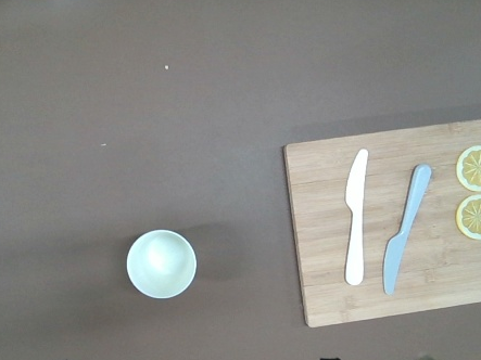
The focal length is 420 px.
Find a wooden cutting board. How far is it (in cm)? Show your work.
Location: (448, 270)
Endpoints: (407, 129), (430, 308)
Size in the image = sqrt((430 - 407)**2 + (308 - 129)**2) = 180 px
Real size ~ 23.4 cm
Distance from the camera = focal length * real size / size in the image = 420 * 23.4 / 180 = 54.6 cm
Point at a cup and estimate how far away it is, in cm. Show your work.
Location: (161, 260)
Endpoints: (161, 230), (161, 298)
Size in the image = 298 - 230 = 68 px
Real size ~ 8.4 cm
Distance from the camera = focal length * real size / size in the image = 420 * 8.4 / 68 = 51.9 cm
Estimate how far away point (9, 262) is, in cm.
53.3
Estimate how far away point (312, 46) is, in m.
0.540
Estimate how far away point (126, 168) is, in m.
0.536
